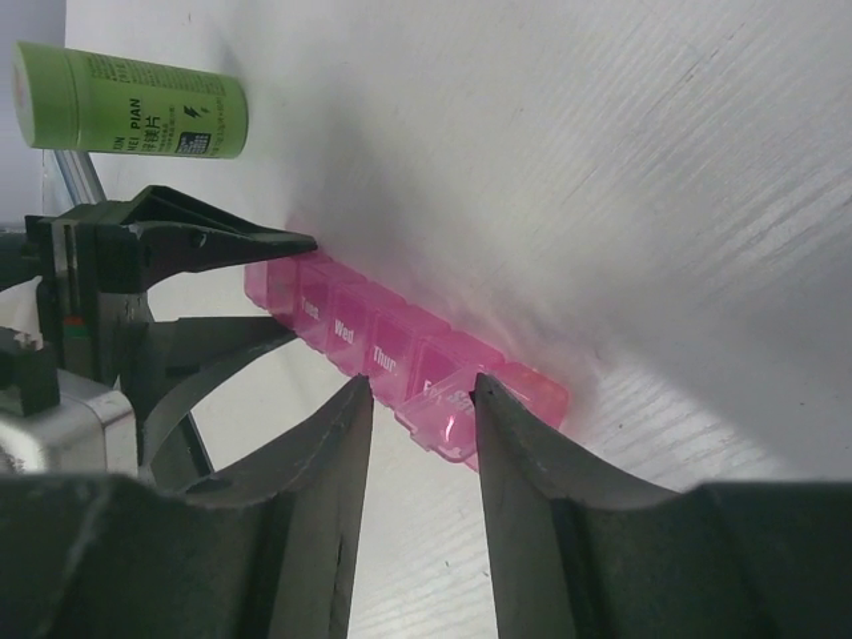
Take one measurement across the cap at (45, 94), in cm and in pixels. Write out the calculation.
Actual size ≈ 4.7 cm
Endpoints: (45, 45), (45, 147)
Size in the image = 147 - 45 = 102 px
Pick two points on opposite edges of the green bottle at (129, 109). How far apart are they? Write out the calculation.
Actual size ≈ 4.7 cm
Endpoints: (126, 152), (133, 60)
Size in the image = √((133 - 126)² + (152 - 60)²) = 92 px
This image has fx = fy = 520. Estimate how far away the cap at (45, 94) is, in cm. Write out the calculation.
Depth = focal length · actual size / size in the image = 520 · 4.7 / 102 = 24.0 cm
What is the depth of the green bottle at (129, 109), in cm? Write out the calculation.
Depth = focal length · actual size / size in the image = 520 · 4.7 / 92 = 26.6 cm
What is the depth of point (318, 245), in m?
0.28
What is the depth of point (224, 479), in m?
0.07
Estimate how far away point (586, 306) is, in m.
0.17
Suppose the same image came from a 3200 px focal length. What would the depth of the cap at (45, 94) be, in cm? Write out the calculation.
Depth = focal length · actual size / size in the image = 3200 · 4.7 / 102 = 147.5 cm
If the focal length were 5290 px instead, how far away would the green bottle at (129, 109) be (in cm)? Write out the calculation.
Depth = focal length · actual size / size in the image = 5290 · 4.7 / 92 = 270.2 cm
